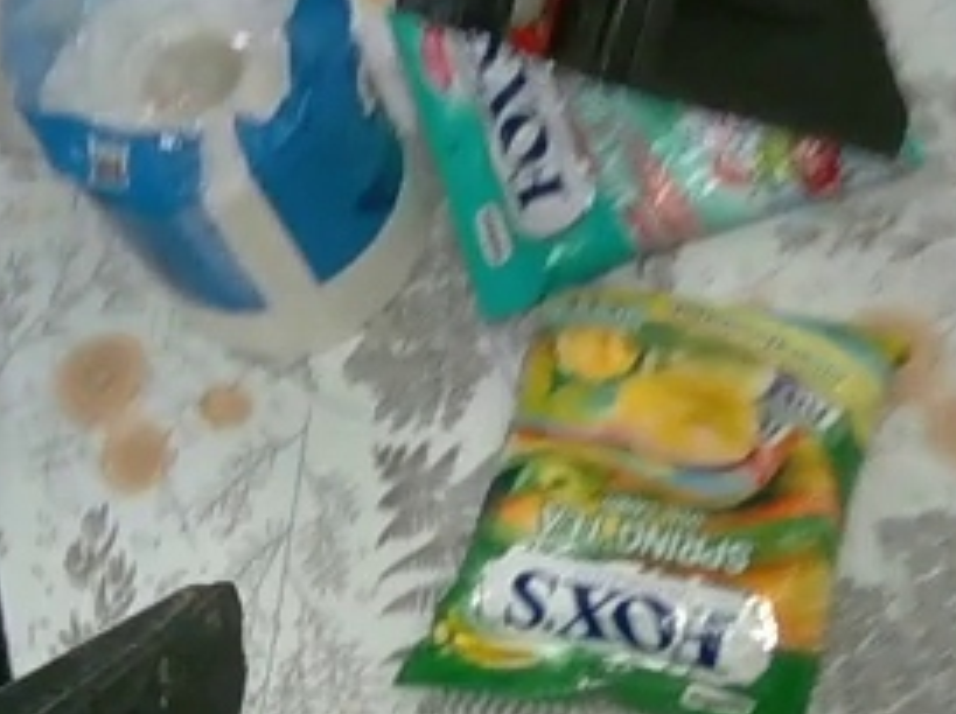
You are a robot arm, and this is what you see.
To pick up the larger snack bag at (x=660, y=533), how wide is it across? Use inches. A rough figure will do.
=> Looks like 5 in.
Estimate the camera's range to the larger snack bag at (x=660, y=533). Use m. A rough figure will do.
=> Depth: 0.45 m.
